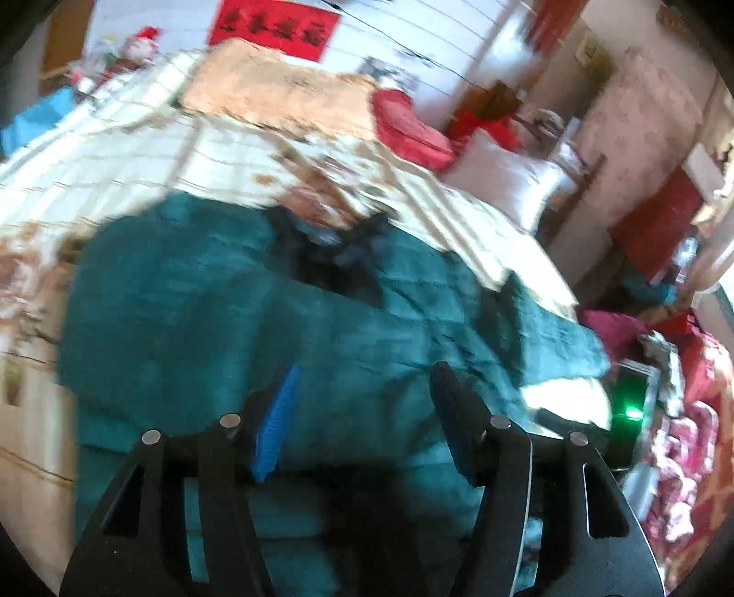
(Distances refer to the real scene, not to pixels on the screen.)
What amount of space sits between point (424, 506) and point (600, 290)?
1.73 m

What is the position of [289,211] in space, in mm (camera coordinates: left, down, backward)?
(89, -109, -323)

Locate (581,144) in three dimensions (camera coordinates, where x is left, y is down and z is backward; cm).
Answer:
(-105.9, -75.6, -90.4)

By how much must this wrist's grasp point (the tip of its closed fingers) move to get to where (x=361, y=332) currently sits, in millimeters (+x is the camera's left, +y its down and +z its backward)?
(1, -9, -99)

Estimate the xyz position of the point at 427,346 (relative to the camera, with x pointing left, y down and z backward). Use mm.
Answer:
(-64, 46, -275)

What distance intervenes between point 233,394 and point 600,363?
2.269 feet

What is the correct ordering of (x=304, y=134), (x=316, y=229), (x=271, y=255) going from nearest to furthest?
(x=271, y=255) → (x=316, y=229) → (x=304, y=134)

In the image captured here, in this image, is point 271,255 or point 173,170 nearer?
point 271,255

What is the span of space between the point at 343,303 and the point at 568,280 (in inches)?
64.48

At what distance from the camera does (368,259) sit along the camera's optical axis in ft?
1.06

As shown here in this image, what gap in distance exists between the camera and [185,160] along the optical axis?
35.5cm

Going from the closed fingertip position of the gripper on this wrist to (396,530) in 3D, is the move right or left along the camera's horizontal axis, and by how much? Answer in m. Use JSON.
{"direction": "right", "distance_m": 0.025}

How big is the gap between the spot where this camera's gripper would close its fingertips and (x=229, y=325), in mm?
98

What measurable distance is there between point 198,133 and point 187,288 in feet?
1.50

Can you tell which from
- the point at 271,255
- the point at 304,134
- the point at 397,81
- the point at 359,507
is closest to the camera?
the point at 359,507

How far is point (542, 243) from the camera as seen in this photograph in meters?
1.19

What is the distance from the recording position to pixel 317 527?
0.14 meters

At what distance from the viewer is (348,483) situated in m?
0.17

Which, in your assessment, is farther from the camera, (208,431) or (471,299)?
(471,299)

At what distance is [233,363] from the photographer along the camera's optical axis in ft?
0.53

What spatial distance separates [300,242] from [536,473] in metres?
0.28

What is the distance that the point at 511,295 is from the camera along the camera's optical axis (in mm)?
352

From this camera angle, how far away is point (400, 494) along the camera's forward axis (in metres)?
0.18

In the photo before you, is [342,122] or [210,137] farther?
[342,122]

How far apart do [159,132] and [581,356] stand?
986mm

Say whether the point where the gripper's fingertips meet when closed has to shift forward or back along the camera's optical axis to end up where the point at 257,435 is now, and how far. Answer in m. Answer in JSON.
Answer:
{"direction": "back", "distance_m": 0.061}

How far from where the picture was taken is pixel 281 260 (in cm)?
26.6
